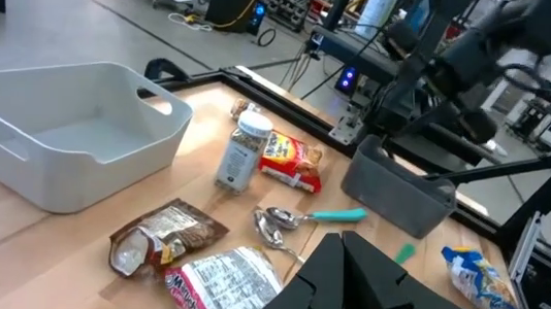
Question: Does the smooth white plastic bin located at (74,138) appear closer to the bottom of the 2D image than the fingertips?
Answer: No.

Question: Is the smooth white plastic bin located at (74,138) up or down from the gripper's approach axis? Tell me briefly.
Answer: It's down in the gripper's frame.

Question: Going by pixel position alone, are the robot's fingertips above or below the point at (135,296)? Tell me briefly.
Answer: The robot's fingertips appear above the point at (135,296) in the picture.

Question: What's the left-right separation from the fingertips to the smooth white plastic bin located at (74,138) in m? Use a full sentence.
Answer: Laterally, the smooth white plastic bin located at (74,138) lies away from the gripper tips by 0.300 m to the left.

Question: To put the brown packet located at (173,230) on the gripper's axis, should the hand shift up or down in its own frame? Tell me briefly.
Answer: Move the gripper down.

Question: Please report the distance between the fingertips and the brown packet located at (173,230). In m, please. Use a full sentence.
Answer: Right now, the brown packet located at (173,230) is 0.288 m from the gripper tips.

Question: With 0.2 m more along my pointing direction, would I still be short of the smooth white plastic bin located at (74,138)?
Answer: yes

